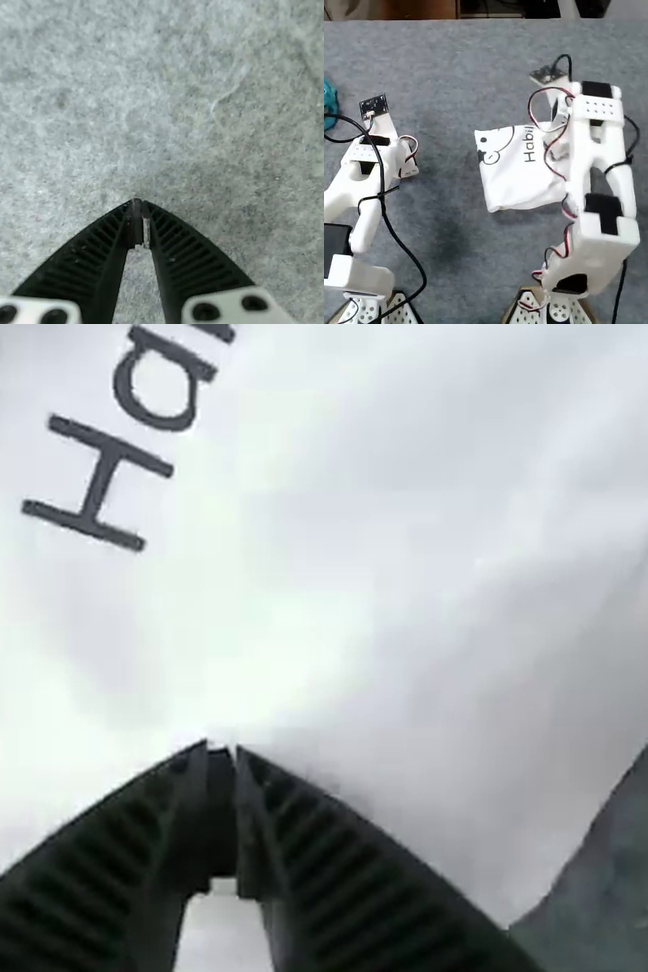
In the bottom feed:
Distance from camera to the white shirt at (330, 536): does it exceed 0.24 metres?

no

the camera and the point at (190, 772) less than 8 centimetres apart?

no

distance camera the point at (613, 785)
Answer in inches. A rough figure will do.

6 inches

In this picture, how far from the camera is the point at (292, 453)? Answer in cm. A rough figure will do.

13 centimetres

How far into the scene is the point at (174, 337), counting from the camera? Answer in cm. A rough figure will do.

13 centimetres

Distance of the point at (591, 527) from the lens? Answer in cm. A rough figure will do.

13 centimetres

